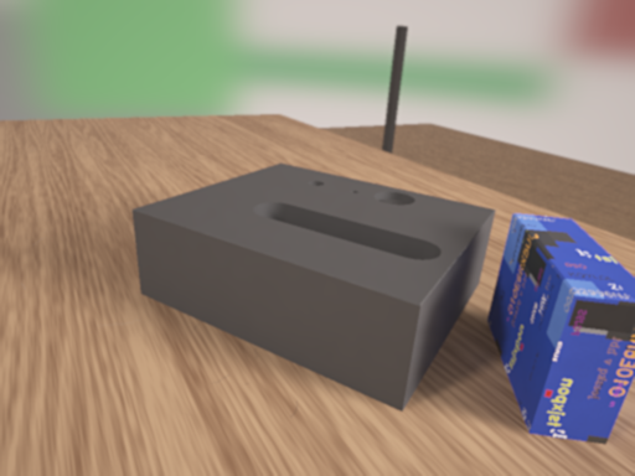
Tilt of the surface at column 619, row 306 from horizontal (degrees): 89
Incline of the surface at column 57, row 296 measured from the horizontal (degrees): 0
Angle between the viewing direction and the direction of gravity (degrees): 67
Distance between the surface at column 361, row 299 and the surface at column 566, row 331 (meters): 0.076
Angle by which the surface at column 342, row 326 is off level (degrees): 90
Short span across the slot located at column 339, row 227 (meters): 0.026
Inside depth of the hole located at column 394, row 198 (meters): 0.005
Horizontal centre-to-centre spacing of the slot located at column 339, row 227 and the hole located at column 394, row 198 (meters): 0.068
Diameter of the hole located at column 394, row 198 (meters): 0.027
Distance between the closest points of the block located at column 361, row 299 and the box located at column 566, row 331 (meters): 0.014
